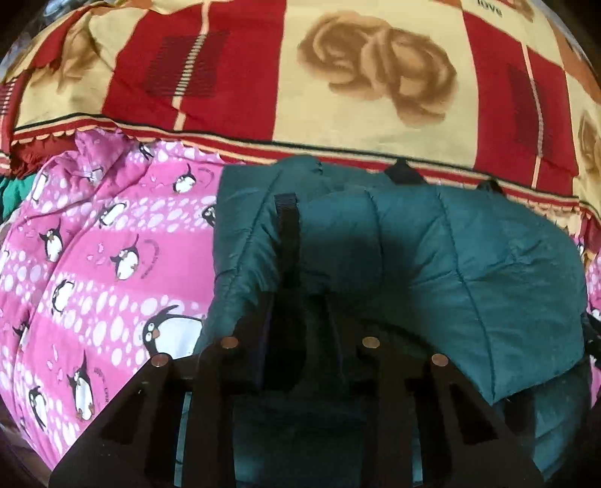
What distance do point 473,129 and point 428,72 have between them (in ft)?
0.31

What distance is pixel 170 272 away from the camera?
0.17m

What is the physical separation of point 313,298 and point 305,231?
36 mm

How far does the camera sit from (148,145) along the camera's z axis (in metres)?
0.28

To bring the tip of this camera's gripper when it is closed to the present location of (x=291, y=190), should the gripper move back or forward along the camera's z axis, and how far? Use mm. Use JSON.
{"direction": "forward", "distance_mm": 24}

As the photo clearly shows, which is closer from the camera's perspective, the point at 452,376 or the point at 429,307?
the point at 452,376

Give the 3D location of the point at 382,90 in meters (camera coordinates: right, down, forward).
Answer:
(0.102, -0.187, 0.218)

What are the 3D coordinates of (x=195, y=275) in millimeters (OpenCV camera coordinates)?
(-82, 23, 172)

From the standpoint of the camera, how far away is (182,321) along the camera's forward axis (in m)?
0.14

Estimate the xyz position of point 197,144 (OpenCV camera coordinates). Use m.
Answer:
(-0.136, -0.138, 0.273)

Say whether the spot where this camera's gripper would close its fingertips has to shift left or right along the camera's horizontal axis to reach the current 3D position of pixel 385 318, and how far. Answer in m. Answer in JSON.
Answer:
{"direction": "right", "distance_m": 0.043}

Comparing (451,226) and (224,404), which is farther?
(451,226)

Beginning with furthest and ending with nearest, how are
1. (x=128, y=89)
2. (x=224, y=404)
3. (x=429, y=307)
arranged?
(x=128, y=89) > (x=429, y=307) > (x=224, y=404)

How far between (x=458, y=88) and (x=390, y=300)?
0.29 m

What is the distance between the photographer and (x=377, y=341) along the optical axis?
7.4cm

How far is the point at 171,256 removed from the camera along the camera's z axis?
18.7 cm

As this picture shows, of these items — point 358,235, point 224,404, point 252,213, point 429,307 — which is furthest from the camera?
point 252,213

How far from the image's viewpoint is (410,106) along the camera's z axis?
0.714 ft

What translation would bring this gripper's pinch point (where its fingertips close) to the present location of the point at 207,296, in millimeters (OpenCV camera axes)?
(-67, 3, 30)

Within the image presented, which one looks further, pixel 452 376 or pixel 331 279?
pixel 331 279

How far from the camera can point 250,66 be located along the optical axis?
0.761ft

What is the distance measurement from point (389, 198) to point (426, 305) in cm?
6.8

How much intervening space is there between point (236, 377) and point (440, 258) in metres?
0.12

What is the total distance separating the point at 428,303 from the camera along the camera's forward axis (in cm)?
10.3

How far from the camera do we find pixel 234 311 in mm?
106

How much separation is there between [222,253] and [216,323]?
0.04 metres

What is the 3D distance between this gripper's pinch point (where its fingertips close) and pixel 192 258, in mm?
107
